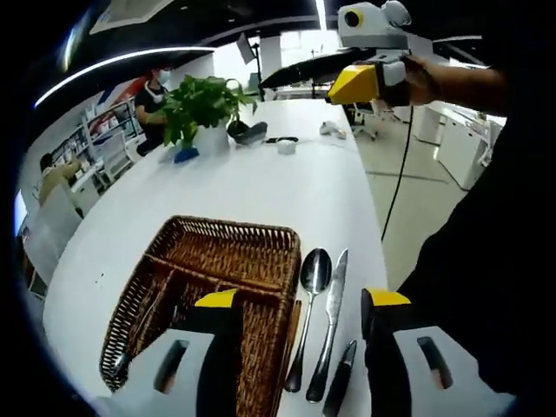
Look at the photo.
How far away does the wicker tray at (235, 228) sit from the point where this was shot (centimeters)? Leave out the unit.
27.6
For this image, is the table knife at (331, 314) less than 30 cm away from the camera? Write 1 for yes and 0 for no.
1
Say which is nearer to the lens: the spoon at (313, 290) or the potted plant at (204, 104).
spoon
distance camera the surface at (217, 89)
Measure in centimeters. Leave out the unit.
43.2
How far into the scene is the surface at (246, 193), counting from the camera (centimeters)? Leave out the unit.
41.2
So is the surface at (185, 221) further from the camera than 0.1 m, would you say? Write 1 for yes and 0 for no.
1
